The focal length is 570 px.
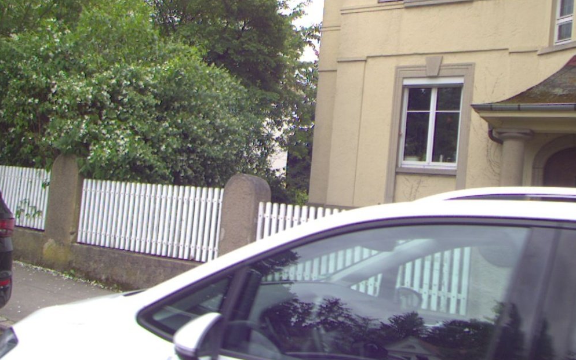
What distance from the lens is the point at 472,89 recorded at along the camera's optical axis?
36.2 ft

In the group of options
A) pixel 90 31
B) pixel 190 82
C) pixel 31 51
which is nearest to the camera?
pixel 190 82

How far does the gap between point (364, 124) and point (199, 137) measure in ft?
16.7

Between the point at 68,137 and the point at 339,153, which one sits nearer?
the point at 68,137

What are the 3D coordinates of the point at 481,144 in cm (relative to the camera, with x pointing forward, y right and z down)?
(1090, 368, -66)

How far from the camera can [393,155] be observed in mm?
11772

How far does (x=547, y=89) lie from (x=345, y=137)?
426 centimetres

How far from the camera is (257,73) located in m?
13.9

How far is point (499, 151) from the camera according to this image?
10.7 m

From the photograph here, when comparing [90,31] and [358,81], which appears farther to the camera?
[358,81]

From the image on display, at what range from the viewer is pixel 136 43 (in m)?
8.38

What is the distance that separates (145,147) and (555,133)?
681cm

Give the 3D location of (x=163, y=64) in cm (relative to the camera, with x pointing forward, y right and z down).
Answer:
(805, -174, -156)

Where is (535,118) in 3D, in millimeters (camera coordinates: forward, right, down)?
(9182, 3961, -947)

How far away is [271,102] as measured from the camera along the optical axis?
13366mm

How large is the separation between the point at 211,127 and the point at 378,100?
4.69 metres

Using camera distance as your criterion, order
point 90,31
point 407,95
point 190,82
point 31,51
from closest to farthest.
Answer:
point 190,82 → point 90,31 → point 31,51 → point 407,95

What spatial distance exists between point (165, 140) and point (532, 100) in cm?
582

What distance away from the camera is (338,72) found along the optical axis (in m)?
12.5

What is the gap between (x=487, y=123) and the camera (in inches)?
428

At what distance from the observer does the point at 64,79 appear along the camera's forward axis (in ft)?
25.7

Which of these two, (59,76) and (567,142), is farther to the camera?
(567,142)

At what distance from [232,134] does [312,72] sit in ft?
28.5
